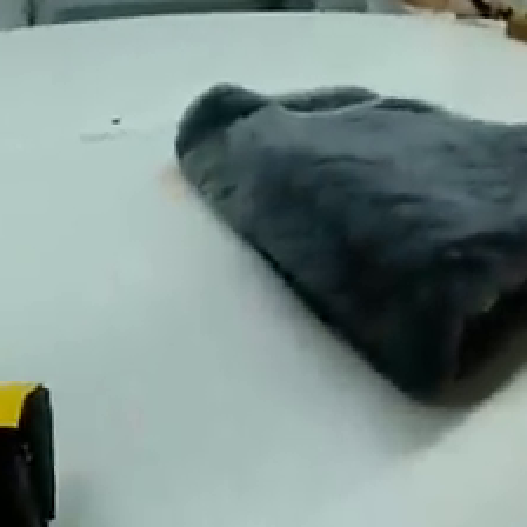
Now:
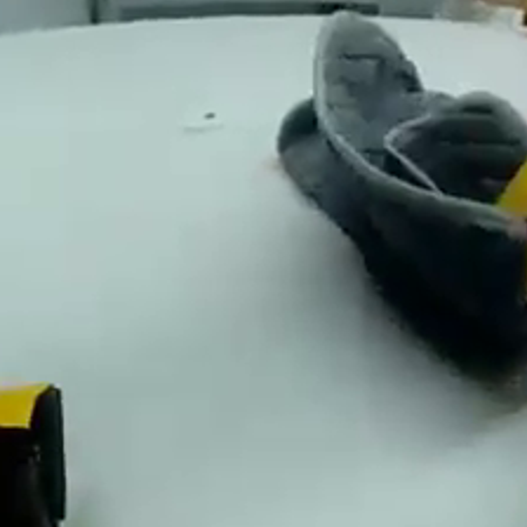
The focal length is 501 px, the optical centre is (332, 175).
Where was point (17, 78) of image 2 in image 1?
out of view
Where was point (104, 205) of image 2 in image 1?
out of view
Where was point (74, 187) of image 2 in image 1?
out of view
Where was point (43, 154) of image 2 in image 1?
out of view
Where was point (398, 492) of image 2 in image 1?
out of view
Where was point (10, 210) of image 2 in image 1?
out of view
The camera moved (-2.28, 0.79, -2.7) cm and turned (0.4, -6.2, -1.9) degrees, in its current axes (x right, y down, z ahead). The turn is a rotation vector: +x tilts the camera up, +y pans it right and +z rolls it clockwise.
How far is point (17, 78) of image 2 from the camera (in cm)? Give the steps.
Match in image 1: out of view, so can't triangulate
Estimated depth ≈ 49.8 cm
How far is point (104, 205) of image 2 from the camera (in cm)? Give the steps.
Match in image 1: out of view, so can't triangulate
Estimated depth ≈ 27.1 cm
